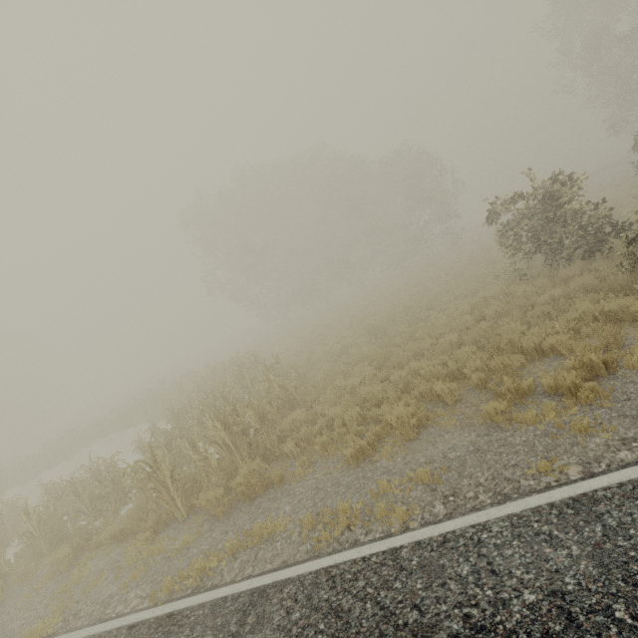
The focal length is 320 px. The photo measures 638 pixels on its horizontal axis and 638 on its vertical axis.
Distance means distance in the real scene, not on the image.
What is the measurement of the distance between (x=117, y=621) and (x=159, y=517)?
2.55 metres

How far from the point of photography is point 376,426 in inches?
266

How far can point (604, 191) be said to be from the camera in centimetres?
2312

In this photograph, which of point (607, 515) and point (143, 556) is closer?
point (607, 515)

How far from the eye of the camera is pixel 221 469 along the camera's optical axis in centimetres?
771

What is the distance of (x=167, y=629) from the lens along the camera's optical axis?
4.33 m

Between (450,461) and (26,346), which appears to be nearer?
(450,461)

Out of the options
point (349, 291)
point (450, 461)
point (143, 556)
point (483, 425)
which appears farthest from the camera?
point (349, 291)

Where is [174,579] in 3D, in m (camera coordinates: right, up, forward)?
(-2.41, -4.35, 5.33)

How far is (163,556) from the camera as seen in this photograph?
6.24m

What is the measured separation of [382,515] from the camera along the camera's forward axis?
15.3 ft

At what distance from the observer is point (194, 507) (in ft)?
24.4

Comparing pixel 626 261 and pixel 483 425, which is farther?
pixel 626 261

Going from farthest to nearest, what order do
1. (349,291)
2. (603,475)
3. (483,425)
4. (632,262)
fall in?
(349,291)
(632,262)
(483,425)
(603,475)

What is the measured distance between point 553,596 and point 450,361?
6.18 m

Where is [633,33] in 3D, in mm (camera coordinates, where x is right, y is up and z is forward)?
(19842, 18018, 20125)

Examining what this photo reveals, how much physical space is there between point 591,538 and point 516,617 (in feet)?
3.53

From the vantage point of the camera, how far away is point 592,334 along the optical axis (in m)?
7.07

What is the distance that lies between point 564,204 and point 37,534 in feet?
58.4
